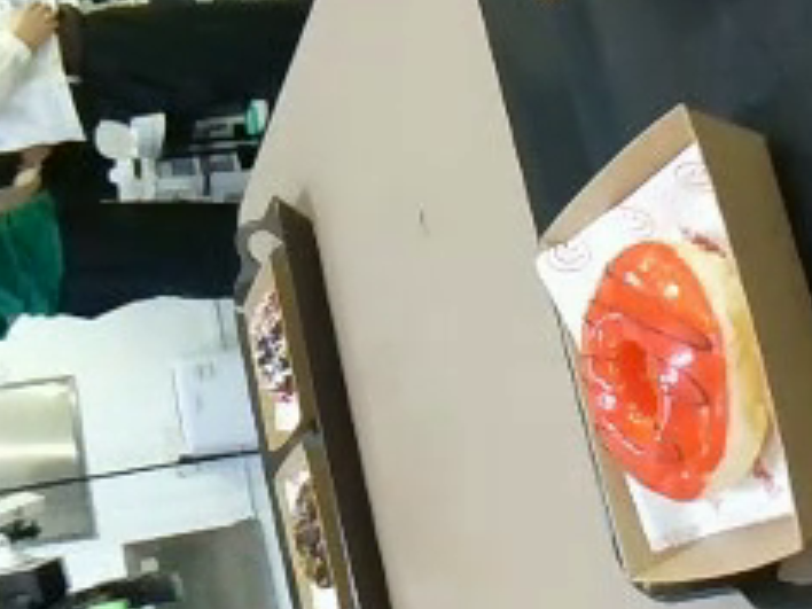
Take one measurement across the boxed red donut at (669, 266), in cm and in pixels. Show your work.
Actual size ≈ 14.8 cm
Edges: (633, 138), (755, 565)
Size in pixels = sqrt((755 - 633)^2 + (565 - 138)^2) = 444 px
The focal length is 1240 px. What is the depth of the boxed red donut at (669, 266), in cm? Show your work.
Depth = focal length * actual size / size in pixels = 1240 * 14.8 / 444 = 41.3 cm
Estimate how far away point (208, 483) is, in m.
4.678
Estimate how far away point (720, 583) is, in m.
0.432
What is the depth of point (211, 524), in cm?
465.9
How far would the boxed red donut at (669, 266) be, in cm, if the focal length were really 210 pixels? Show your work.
Depth = focal length * actual size / size in pixels = 210 * 14.8 / 444 = 7.0 cm
